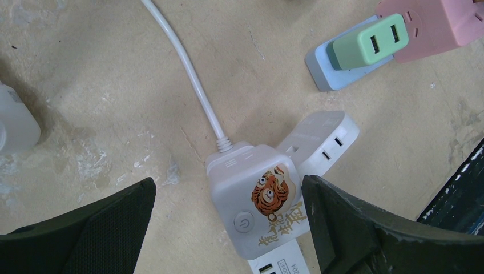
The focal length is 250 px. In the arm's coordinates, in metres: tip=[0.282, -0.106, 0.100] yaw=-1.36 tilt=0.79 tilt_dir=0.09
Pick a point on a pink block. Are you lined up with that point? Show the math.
Pink block: at (444, 22)
Spot straight below the gripper: (232, 178)
Gap right in the picture ≈ 0.152 m
Gap up in the picture ≈ 0.107 m
Picture right, in the arm's axes = (cos(yaw), sin(yaw)) = (cos(-1.36), sin(-1.36)) = (0.209, -0.978)
Picture up, in the arm's axes = (-sin(yaw), cos(yaw)) = (0.978, 0.209)
Move = gap right × picture right + gap up × picture up = 0.152 × (0.209, -0.978) + 0.107 × (0.978, 0.209) = (0.136, -0.126) m
New position = tip + move = (0.282, -0.106) + (0.136, -0.126) = (0.418, -0.232) m
Length of the move = √(0.136² + (-0.126)²) = 0.185 m
Lined up (within 0.02 m)? 0.185 ≥ 0.02, so no
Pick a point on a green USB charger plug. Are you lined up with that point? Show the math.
Green USB charger plug: at (368, 44)
Spot straight below the gripper: (232, 178)
Gap right in the picture ≈ 0.099 m
Gap up in the picture ≈ 0.091 m
Picture right, in the arm's axes = (cos(yaw), sin(yaw)) = (cos(-1.36), sin(-1.36)) = (0.209, -0.978)
Picture up, in the arm's axes = (-sin(yaw), cos(yaw)) = (0.978, 0.209)
Move = gap right × picture right + gap up × picture up = 0.099 × (0.209, -0.978) + 0.091 × (0.978, 0.209) = (0.110, -0.078) m
New position = tip + move = (0.282, -0.106) + (0.110, -0.078) = (0.392, -0.184) m
Length of the move = √(0.110² + (-0.078)²) = 0.135 m
Lined up (within 0.02 m)? 0.135 ≥ 0.02, so no
